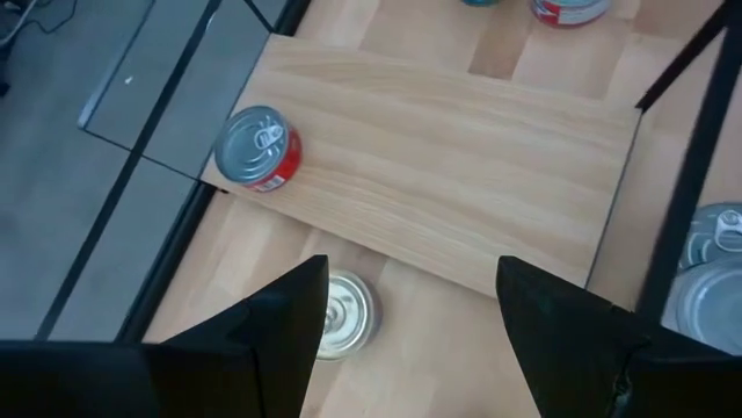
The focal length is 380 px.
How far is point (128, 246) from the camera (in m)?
1.49
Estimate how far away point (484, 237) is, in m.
0.33
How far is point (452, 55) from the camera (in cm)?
43.2
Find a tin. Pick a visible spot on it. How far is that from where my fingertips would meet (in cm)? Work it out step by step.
Where the fingertips would meet: pixel (408, 278), depth ≈ 11.0 cm
Tin: pixel (259, 143), depth ≈ 37.9 cm
Forward = object depth − fingertip depth = 37.9 − 11.0 = 26.9 cm
Right of the fingertips ≈ -12.6 cm
Down from the fingertips ≈ -8.9 cm
Straight-line distance = √(forward² + right² + down²) = √(26.9² + (-12.6)² + (-8.9)²) = 31.0 cm
